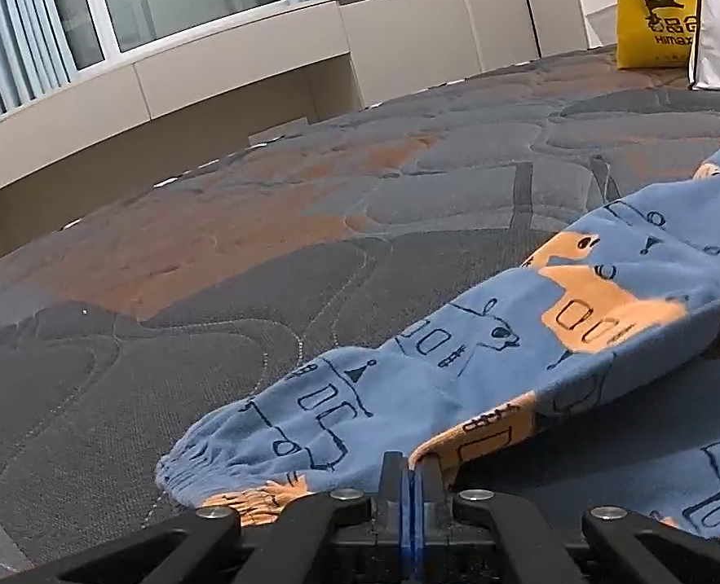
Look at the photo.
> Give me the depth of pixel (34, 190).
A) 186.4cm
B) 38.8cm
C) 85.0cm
A
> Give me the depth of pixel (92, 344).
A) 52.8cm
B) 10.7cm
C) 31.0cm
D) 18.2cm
A
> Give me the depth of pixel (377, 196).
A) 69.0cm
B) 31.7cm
A
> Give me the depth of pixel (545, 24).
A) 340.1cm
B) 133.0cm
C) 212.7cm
C
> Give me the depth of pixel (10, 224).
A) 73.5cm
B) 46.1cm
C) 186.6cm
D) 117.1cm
C
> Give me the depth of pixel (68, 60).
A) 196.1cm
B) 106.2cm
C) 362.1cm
A
